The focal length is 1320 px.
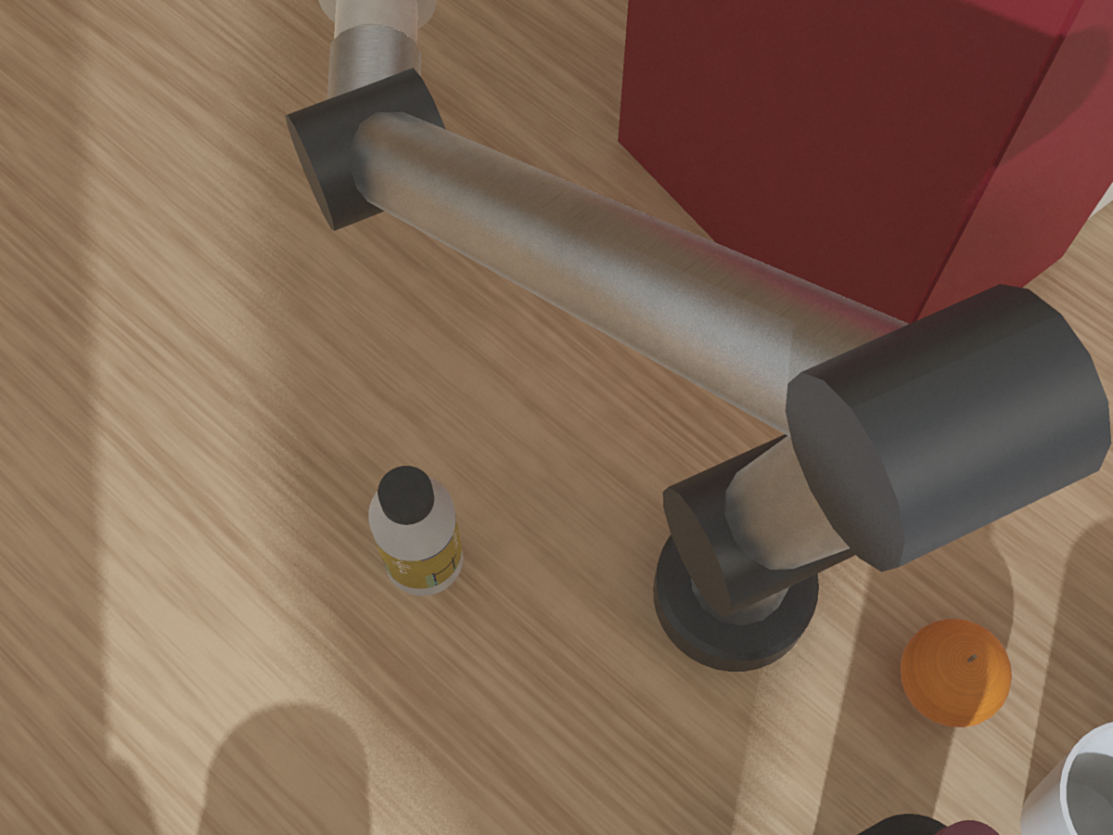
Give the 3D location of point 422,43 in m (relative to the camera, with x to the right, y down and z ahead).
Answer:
(-0.101, -0.281, 0.992)

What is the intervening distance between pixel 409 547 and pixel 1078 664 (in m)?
0.410

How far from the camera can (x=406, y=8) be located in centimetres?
81.9

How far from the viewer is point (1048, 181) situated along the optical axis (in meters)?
0.721

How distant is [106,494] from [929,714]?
1.714 ft

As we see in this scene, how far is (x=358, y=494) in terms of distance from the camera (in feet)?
2.765

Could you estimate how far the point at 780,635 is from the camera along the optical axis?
0.770 m

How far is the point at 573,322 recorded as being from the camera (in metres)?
0.894

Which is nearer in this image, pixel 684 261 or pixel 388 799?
pixel 684 261

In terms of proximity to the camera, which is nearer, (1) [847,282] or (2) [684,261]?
(2) [684,261]

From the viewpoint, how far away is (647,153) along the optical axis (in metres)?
0.927

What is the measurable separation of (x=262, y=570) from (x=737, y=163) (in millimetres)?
391

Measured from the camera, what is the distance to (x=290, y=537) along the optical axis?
0.831 meters

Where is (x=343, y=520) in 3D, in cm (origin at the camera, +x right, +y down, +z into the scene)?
(-13.5, 6.5, 83.5)

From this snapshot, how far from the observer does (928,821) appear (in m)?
0.615

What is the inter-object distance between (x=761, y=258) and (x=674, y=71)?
137 millimetres

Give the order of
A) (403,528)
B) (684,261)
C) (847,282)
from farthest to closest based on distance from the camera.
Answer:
(847,282), (403,528), (684,261)

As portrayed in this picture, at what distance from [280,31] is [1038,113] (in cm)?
60.0

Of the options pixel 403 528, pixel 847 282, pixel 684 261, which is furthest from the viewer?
pixel 847 282

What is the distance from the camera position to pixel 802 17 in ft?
2.242

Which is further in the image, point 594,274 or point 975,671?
point 975,671

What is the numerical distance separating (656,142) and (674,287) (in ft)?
1.309

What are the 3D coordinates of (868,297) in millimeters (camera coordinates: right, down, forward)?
(188, -72, 793)
